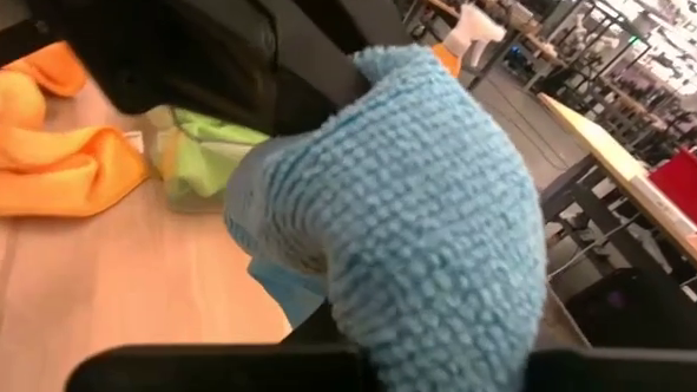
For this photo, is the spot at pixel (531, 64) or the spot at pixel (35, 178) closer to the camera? the spot at pixel (35, 178)
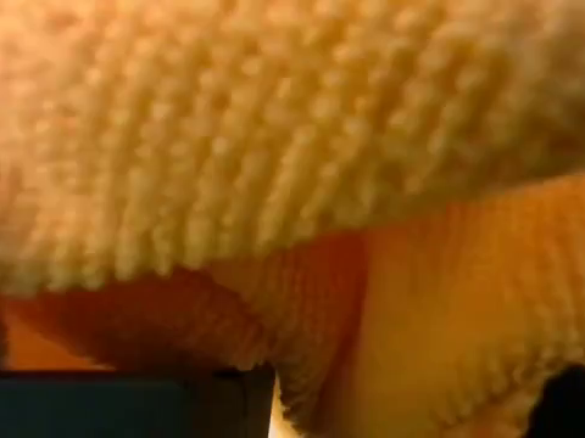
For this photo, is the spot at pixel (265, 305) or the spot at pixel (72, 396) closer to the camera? the spot at pixel (72, 396)
